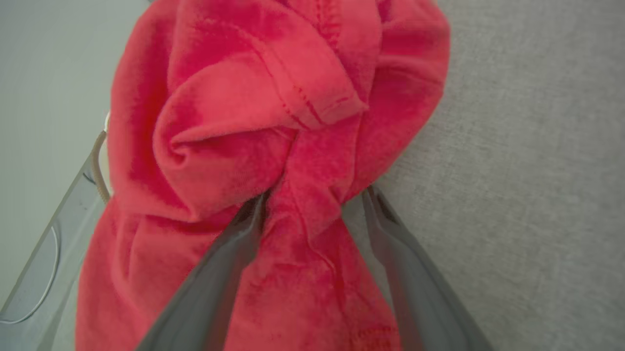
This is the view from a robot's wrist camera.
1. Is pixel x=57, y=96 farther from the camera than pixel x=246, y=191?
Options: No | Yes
Yes
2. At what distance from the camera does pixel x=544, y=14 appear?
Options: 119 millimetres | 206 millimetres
119 millimetres
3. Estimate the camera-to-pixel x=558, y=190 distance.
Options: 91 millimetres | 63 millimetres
91 millimetres
